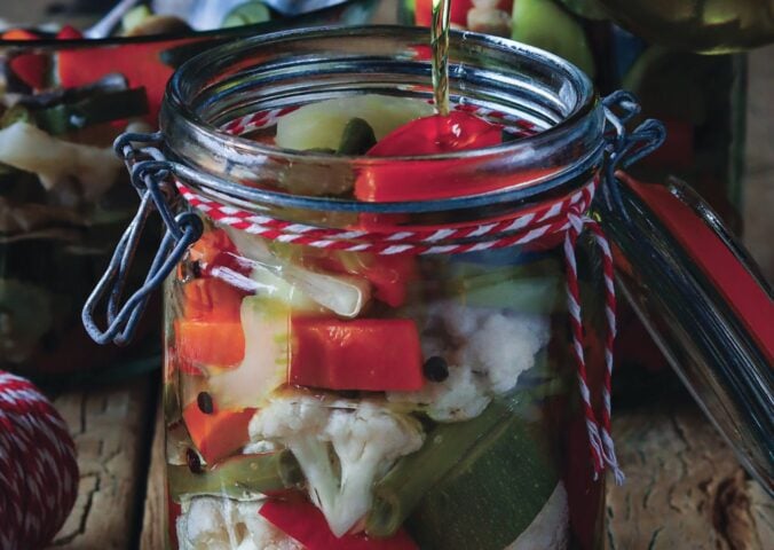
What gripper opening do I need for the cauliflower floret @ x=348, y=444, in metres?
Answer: around 0.033m
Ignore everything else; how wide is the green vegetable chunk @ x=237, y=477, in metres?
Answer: around 0.010m
